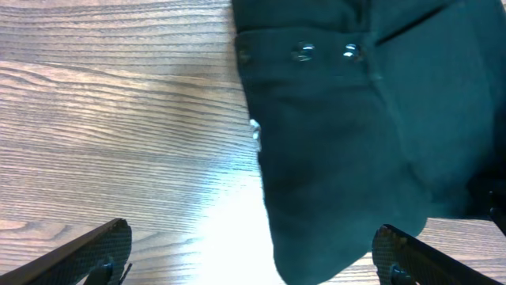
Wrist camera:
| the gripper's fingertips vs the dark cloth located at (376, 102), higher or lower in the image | lower |
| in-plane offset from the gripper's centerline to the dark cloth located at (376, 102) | right: 106 millimetres, up: 7 millimetres |
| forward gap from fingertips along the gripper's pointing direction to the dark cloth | 143 millimetres |
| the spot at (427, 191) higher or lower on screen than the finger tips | higher |
